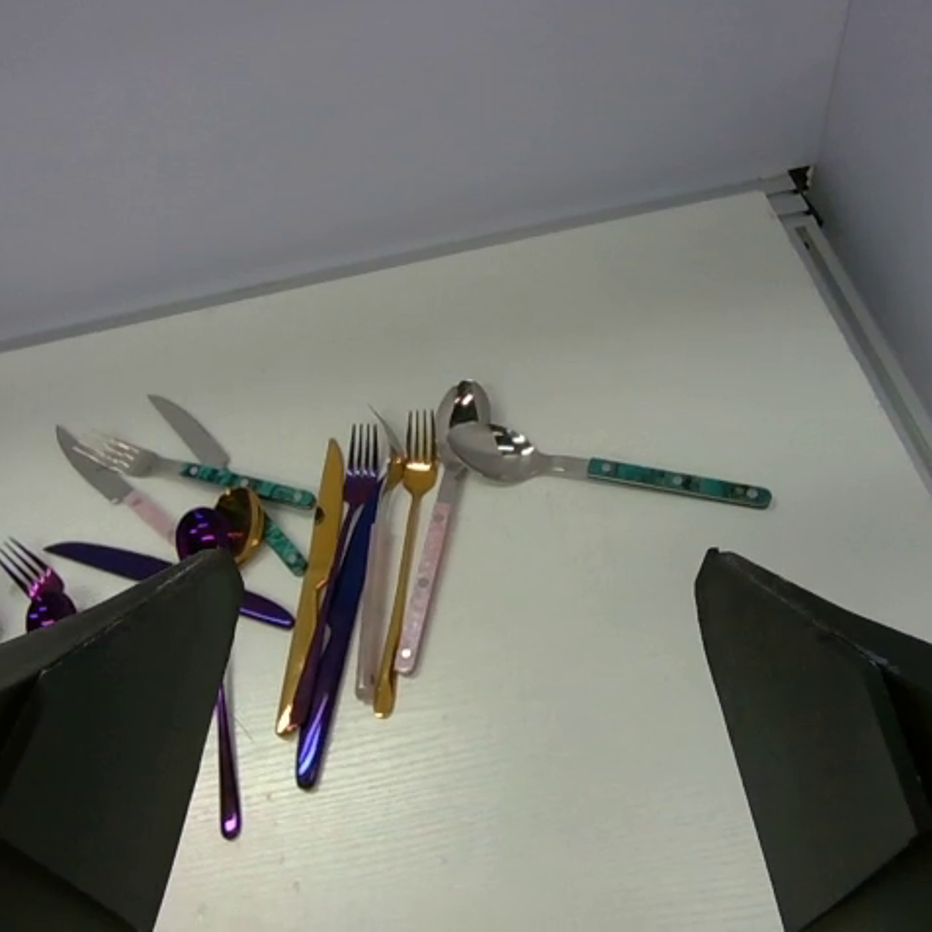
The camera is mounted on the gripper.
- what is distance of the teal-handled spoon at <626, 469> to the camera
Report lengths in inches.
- 19.8 in
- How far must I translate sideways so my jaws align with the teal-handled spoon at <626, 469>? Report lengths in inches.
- 4.1 in right
